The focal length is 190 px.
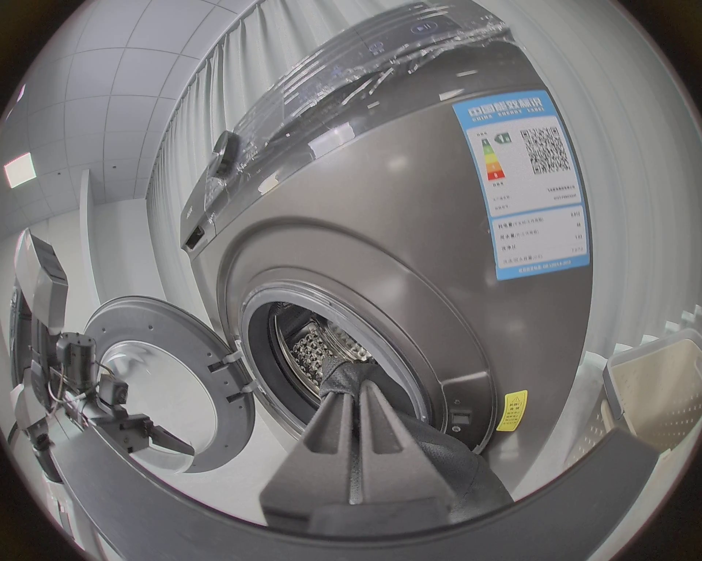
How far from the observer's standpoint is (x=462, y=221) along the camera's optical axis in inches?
4.01

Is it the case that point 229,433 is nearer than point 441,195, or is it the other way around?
point 441,195

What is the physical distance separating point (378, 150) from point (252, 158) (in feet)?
0.43

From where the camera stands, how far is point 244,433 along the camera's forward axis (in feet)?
1.03

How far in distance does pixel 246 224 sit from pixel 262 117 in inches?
4.69

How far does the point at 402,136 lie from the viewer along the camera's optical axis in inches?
3.97

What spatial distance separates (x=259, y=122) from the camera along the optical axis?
147 millimetres

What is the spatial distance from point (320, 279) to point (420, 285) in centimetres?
9.5

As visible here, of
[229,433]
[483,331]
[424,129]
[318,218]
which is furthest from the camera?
[229,433]

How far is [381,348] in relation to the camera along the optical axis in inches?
6.50

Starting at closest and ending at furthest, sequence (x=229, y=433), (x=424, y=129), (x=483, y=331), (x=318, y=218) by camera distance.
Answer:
(x=424, y=129)
(x=483, y=331)
(x=318, y=218)
(x=229, y=433)

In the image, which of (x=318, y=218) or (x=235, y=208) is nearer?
(x=318, y=218)

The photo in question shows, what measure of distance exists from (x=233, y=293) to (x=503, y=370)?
0.36 m

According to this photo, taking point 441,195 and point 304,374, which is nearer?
point 441,195

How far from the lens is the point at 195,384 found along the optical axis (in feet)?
0.92

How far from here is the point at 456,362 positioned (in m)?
0.13

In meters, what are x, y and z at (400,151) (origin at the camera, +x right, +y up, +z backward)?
(0.031, 0.082, -0.105)

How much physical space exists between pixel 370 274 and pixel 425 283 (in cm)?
4.4

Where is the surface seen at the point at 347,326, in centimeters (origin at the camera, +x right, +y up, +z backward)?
(-0.3, -4.4, -17.5)

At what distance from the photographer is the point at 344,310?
17.3 cm

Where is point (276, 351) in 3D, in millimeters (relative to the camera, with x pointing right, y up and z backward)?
(-159, -151, -370)

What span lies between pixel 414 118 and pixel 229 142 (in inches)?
7.80

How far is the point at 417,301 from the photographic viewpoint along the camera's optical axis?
13.6cm
